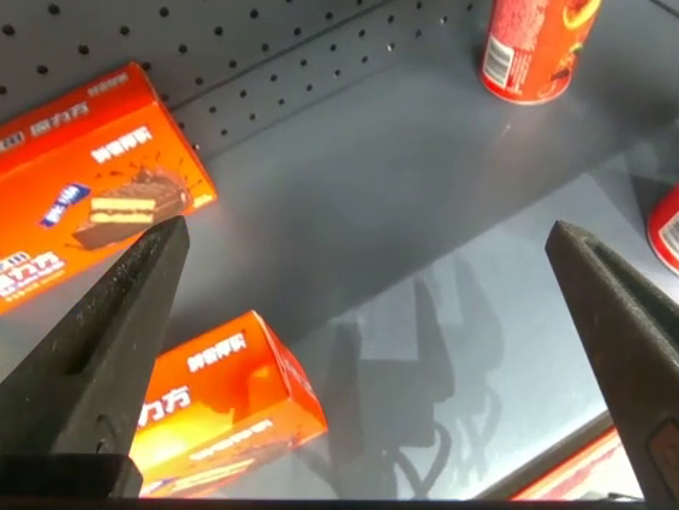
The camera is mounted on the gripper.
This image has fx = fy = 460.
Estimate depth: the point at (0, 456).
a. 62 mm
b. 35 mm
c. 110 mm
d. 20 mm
a.
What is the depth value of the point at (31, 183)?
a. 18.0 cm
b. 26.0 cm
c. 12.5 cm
b.
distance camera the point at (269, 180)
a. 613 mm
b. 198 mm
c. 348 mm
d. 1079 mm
c.
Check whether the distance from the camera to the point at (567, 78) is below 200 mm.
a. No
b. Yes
a.
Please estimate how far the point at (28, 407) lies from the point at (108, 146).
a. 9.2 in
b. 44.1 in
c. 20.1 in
a.
